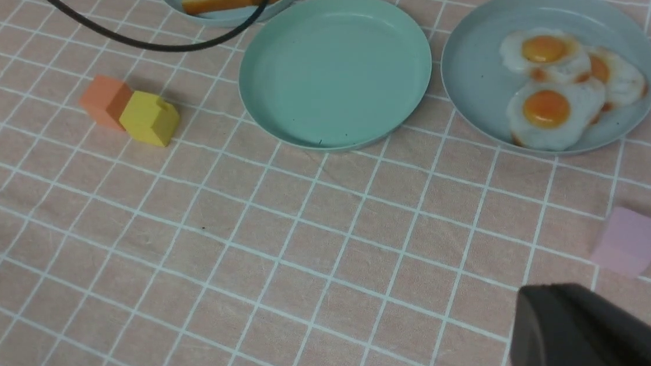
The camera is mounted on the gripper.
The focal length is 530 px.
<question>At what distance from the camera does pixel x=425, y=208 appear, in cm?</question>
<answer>Maybe 44.5 centimetres.</answer>
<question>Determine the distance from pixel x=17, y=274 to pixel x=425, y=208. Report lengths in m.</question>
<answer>Roughly 0.362 metres in a straight line.</answer>
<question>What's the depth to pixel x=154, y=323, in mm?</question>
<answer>Pixel x=154, y=323 sits about 434 millimetres away.</answer>
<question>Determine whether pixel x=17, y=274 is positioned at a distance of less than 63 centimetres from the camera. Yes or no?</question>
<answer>yes</answer>
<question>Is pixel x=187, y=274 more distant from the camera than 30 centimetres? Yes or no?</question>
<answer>yes</answer>
